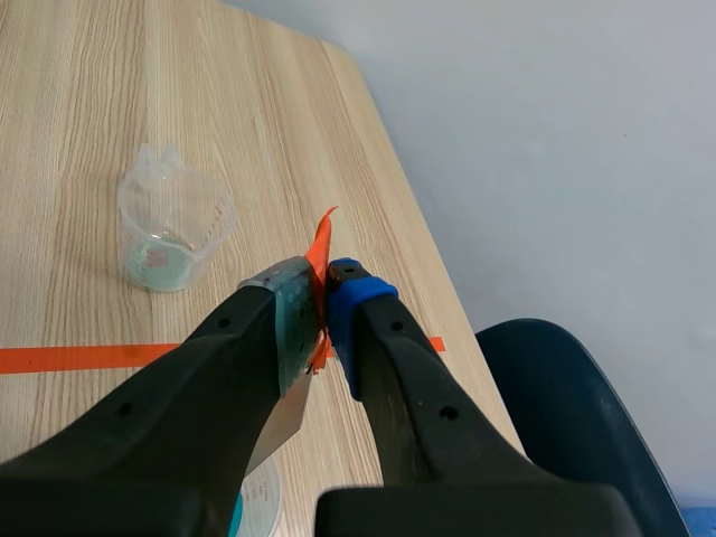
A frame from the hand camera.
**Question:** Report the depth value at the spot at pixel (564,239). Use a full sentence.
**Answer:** From the lens, the spot at pixel (564,239) is about 1023 mm away.

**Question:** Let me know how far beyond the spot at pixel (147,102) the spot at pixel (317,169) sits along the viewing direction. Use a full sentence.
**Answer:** The spot at pixel (317,169) is more remote from the camera than the spot at pixel (147,102) by 90 mm.

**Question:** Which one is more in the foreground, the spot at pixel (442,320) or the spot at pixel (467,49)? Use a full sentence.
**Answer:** Of the two, the spot at pixel (442,320) and the spot at pixel (467,49), the one nearest the camera is the spot at pixel (442,320).

